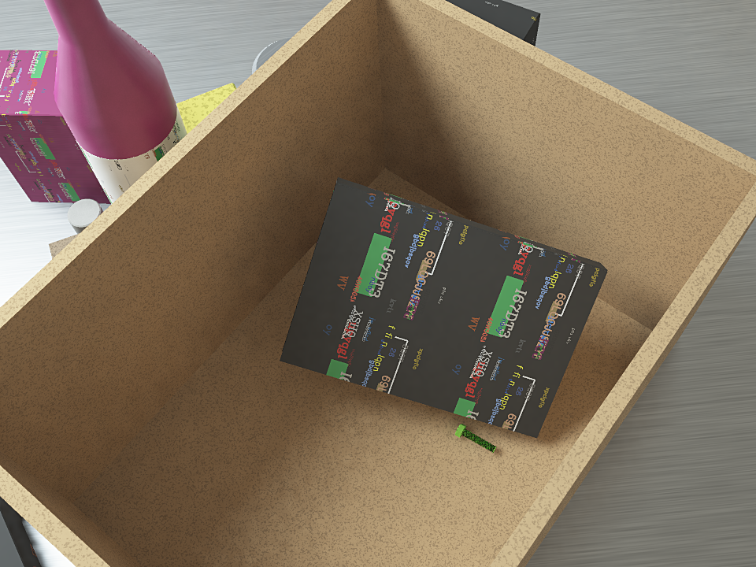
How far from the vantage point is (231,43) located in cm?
85.7

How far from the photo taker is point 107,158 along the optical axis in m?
0.605

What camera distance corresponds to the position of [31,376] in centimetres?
51.1

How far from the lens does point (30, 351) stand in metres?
0.498

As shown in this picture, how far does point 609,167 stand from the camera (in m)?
0.571

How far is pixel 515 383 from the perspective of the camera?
0.620 m

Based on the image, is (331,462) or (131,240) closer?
(131,240)

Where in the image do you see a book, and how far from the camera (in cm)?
(440,309), 60.3 cm

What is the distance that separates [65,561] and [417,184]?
41.2 cm

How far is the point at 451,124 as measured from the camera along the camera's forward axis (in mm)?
653

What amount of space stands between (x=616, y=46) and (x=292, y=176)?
15.15 inches

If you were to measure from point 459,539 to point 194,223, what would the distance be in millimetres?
290

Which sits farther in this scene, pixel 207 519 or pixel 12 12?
pixel 12 12

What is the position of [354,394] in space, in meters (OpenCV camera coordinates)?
(-0.018, 0.087, 0.670)

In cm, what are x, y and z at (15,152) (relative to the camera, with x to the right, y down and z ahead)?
(-29.9, -10.8, 70.8)

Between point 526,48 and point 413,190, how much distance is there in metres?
0.233

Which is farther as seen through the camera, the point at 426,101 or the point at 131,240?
the point at 426,101

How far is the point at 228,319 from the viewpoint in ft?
2.239
